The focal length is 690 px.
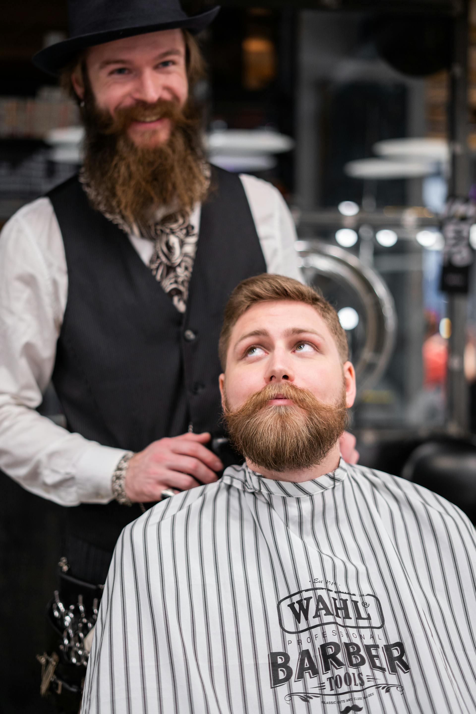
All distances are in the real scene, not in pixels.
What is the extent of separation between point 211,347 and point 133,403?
244 millimetres

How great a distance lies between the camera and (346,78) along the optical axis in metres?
4.52

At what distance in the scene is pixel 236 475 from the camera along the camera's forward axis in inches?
59.2

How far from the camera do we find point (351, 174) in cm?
443

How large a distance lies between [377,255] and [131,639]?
3132mm

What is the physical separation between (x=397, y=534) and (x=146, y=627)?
557mm

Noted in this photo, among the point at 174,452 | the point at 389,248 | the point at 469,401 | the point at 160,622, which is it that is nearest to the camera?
the point at 160,622

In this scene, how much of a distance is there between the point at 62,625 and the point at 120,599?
51 cm

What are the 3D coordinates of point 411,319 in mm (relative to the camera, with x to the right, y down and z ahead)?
(1143, -244, 4535)

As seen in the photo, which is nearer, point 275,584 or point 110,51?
point 275,584

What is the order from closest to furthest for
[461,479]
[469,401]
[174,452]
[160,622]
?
[160,622] < [174,452] < [461,479] < [469,401]

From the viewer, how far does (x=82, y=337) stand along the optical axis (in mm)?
1725

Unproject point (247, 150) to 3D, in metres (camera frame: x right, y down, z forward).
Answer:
(0.06, -1.36, 4.54)

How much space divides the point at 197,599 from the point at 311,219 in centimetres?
236

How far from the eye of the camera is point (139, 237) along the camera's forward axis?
1.82 m

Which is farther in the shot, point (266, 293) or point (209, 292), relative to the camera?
point (209, 292)

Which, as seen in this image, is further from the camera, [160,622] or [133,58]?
[133,58]

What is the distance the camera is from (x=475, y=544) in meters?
1.45

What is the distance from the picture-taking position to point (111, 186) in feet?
5.87

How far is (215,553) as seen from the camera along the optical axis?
1391 millimetres

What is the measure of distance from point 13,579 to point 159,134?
1.92 metres

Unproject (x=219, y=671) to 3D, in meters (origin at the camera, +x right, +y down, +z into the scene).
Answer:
(-0.03, 0.58, 1.27)

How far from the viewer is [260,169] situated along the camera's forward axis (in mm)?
4688
